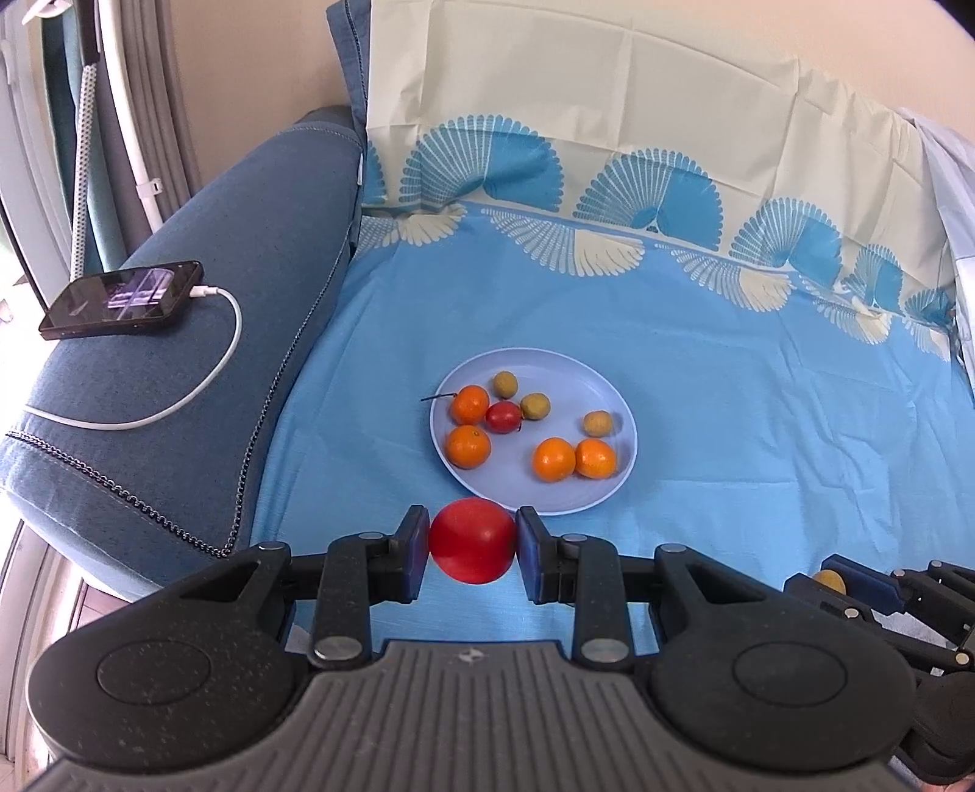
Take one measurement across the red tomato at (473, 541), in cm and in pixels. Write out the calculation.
True size ≈ 2.8 cm
Opposite edges: (473, 497), (473, 584)
Size in pixels = 584 − 497 = 87 px
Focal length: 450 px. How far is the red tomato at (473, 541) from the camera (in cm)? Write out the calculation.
Depth = focal length × true size ÷ size in pixels = 450 × 2.8 ÷ 87 = 14.5 cm
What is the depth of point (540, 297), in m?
0.571
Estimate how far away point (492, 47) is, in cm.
51.1
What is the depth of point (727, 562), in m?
0.353
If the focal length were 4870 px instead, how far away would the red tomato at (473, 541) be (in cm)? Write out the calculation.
Depth = focal length × true size ÷ size in pixels = 4870 × 2.8 ÷ 87 = 156.7 cm
